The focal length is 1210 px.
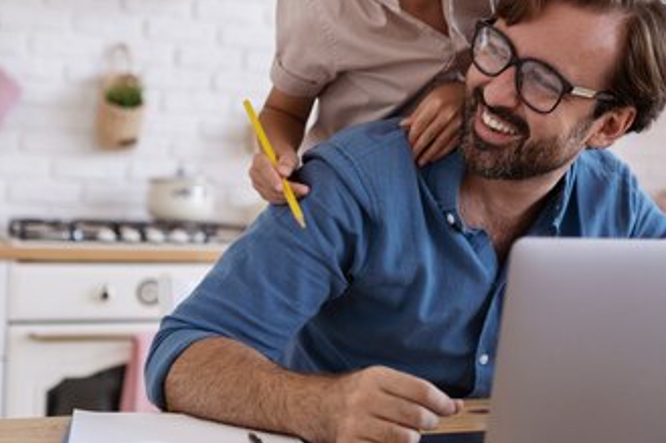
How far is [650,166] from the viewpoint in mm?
4362

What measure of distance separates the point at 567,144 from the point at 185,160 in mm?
2358

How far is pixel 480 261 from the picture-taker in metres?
1.68

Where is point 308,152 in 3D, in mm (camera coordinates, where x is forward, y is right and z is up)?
(1703, -34, 97)

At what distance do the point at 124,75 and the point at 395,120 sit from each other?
6.82ft

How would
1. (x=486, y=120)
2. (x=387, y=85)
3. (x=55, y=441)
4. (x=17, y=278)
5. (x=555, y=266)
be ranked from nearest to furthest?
(x=555, y=266) < (x=55, y=441) < (x=486, y=120) < (x=387, y=85) < (x=17, y=278)

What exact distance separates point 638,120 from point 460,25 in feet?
1.14

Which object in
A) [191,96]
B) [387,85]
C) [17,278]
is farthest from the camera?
[191,96]

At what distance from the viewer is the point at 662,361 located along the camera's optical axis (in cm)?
109

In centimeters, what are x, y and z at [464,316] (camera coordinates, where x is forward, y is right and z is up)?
(169, 18, -13)

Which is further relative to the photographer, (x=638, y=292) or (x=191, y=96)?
(x=191, y=96)

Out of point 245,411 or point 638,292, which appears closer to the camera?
point 638,292

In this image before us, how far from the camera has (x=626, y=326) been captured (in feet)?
3.48

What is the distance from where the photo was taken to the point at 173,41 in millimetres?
3828

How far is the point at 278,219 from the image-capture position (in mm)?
1614

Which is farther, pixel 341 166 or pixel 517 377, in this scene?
pixel 341 166

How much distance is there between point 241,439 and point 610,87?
0.72m

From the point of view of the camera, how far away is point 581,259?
1.03m

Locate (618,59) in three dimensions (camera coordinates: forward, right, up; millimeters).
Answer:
(1608, 388, 220)

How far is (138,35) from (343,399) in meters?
2.75

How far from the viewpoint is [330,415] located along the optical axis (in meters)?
1.23

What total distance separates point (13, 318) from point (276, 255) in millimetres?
1654

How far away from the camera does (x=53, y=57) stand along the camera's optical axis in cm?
372
